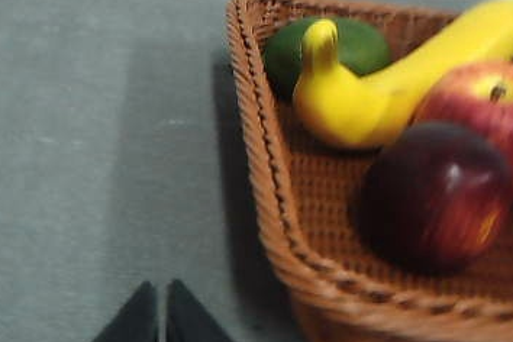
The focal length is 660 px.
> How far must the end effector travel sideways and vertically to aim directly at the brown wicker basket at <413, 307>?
right 8.1 centimeters, then down 5.5 centimeters
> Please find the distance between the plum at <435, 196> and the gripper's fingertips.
18.9 centimeters
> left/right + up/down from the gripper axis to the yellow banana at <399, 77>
right 13.4 centimeters, then down 2.6 centimeters
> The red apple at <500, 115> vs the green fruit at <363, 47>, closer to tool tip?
the red apple
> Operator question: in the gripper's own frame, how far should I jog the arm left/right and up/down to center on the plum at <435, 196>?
right 11.2 centimeters, then down 4.6 centimeters
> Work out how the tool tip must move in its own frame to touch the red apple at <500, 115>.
right 15.9 centimeters, then down 2.7 centimeters, then forward 19.4 centimeters
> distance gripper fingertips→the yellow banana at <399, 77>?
29.6 centimeters
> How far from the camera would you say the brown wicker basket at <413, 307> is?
21.6 centimeters
